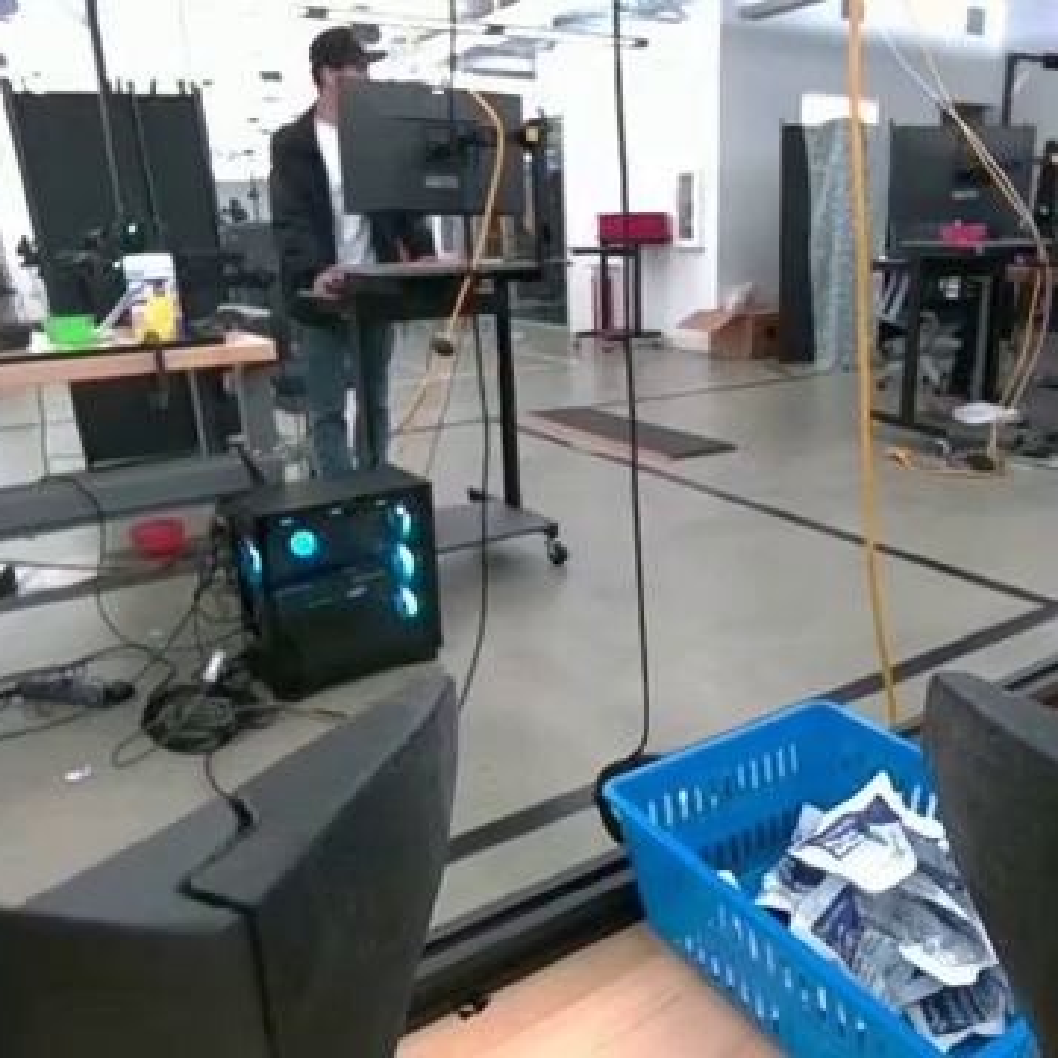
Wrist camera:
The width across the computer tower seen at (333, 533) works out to 44 centimeters.
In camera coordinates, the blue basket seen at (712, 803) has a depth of 35 centimeters.
